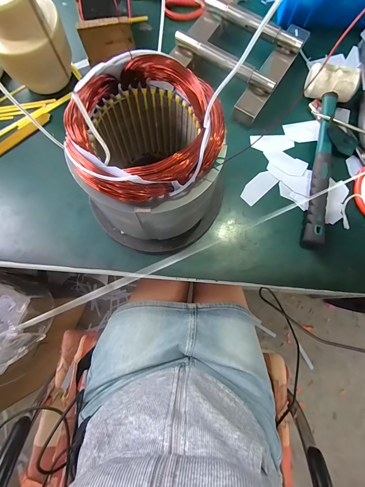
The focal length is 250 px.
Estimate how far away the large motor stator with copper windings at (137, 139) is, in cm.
29.6
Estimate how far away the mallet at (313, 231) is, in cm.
38.0
